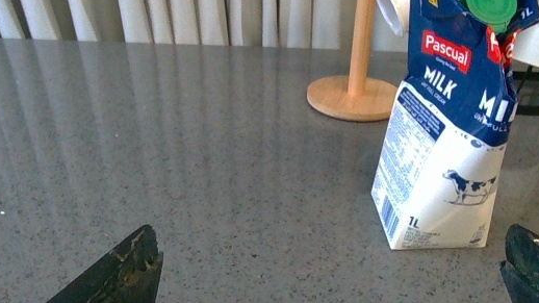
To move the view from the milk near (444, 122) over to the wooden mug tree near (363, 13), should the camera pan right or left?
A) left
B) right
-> A
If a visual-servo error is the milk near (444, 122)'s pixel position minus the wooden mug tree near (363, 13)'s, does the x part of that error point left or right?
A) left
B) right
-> B
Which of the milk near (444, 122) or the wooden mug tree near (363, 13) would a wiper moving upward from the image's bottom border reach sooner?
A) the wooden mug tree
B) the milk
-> B
